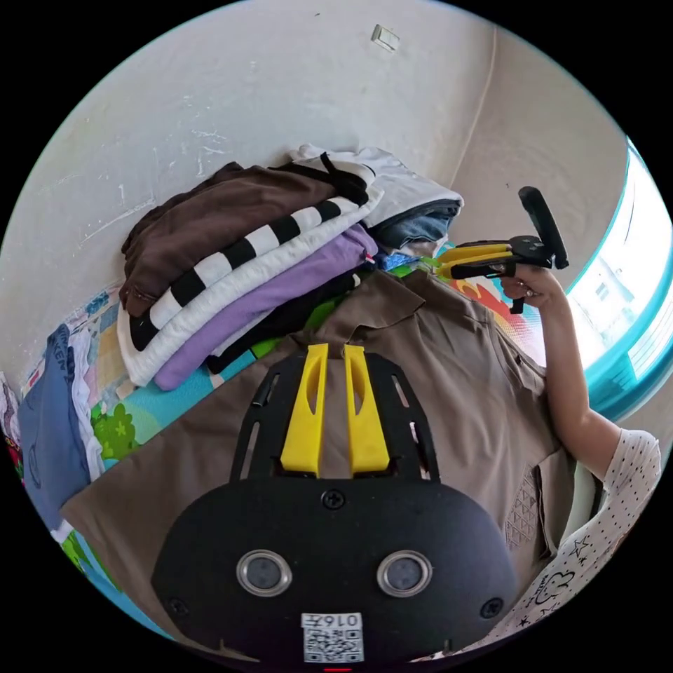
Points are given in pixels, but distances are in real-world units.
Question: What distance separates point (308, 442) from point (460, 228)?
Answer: 172cm

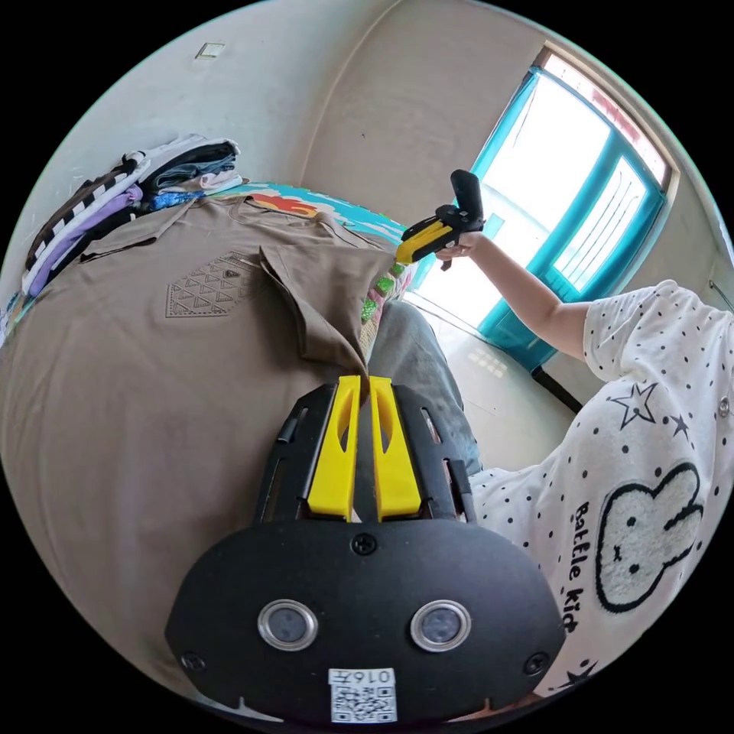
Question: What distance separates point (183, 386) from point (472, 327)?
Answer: 216cm

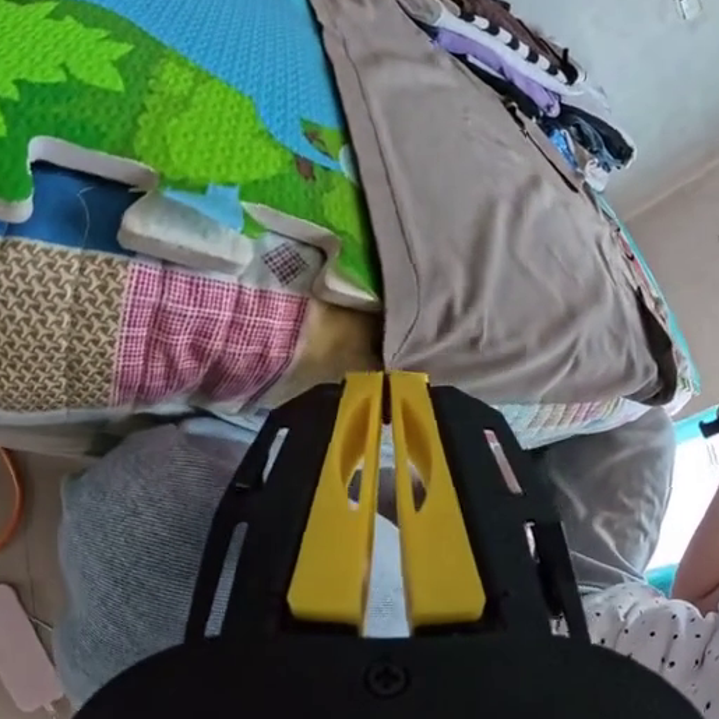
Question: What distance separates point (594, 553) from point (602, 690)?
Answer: 66cm

